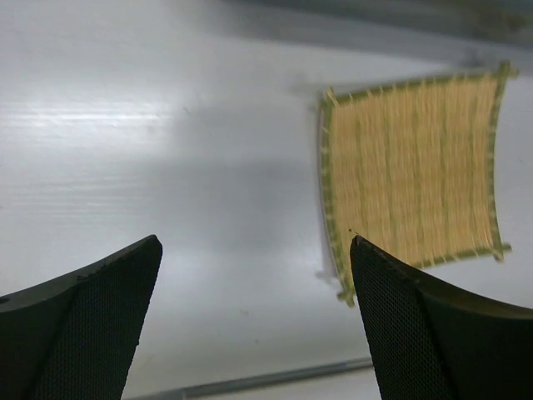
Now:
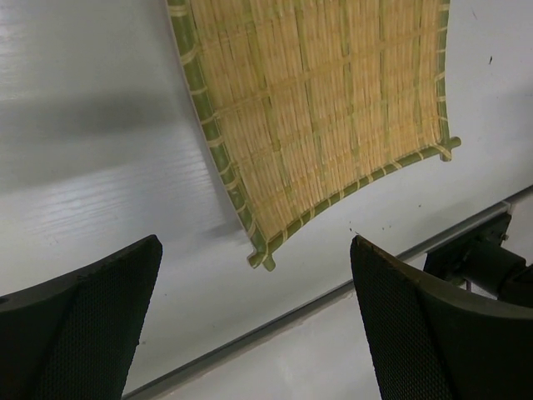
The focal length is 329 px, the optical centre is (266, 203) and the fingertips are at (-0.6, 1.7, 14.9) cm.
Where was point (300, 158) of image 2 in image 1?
[380, 237]
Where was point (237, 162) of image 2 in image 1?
[340, 231]
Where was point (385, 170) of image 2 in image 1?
[445, 259]
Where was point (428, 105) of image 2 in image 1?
[481, 217]
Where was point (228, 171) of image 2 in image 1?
[334, 235]
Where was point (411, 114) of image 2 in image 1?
[467, 221]
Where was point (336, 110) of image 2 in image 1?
[408, 211]
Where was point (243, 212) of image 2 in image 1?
[339, 262]
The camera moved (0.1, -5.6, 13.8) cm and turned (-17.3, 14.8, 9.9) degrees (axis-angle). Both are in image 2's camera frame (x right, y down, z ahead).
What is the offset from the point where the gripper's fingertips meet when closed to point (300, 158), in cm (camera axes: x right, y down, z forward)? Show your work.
Match in image 1: (380, 237)
Lens distortion: small
Corrected for the turn = (380, 237) rotated by (17.3, -14.8, -9.9) degrees = (287, 125)
Parallax in y = 125 - 158 = -33 px
Pixels from centre = 125 - 203 = -78 px
Depth = (focal length × move down - pixels from centre × move ahead) / parallax = (329 × (-5.6) - (-78) × 13.8) / (-33) = (-1842.4 - (-1076.4)) / (-33) = -766 / (-33) = 23.2 cm
Right of the camera = (x - centre x) × depth / focal length = (300 - 266) × 23.2 / 329 = 2.4 cm
Down from the camera = (y - centre y) × depth / focal length = (158 - 203) × 23.2 / 329 = -3.2 cm
Offset = (right, down, depth) - fingertips = (2.4, -3.2, 23.2) - (-0.6, 1.7, 14.9) = (3.0, -4.9, 8.3) cm
Would the fingertips close on that exact spot? no
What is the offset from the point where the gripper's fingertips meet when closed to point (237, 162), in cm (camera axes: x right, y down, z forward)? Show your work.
Match in image 1: (340, 231)
Lens distortion: small
Corrected for the turn = (340, 231) rotated by (17.3, -14.8, -9.9) degrees = (249, 125)
Parallax in y = 125 - 162 = -37 px
Pixels from centre = 125 - 203 = -78 px
Depth = (focal length × move down - pixels from centre × move ahead) / parallax = (329 × (-5.6) - (-78) × 13.8) / (-37) = (-1842.4 - (-1076.4)) / (-37) = -766 / (-37) = 20.7 cm
Right of the camera = (x - centre x) × depth / focal length = (237 - 266) × 20.7 / 329 = -1.8 cm
Down from the camera = (y - centre y) × depth / focal length = (162 - 203) × 20.7 / 329 = -2.6 cm
Offset = (right, down, depth) - fingertips = (-1.8, -2.6, 20.7) - (-0.6, 1.7, 14.9) = (-1.2, -4.3, 5.8) cm
Would the fingertips close on that exact spot? no
